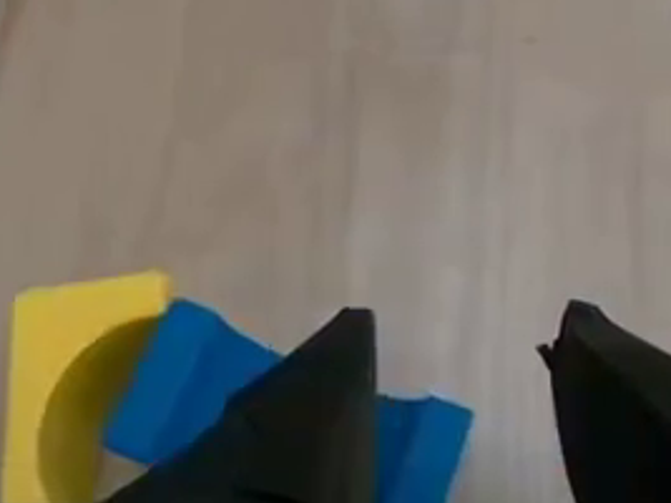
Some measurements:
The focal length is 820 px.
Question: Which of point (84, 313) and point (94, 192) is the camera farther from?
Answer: Point (94, 192).

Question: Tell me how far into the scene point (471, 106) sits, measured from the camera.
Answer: Approximately 7.9 inches.

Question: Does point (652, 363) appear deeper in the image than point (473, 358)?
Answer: Nope.

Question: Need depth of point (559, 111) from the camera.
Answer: Approximately 7.7 inches.

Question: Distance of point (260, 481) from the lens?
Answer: Approximately 2.5 inches.

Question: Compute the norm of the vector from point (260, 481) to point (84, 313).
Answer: Approximately 4.1 inches.

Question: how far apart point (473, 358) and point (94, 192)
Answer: Approximately 3.9 inches.

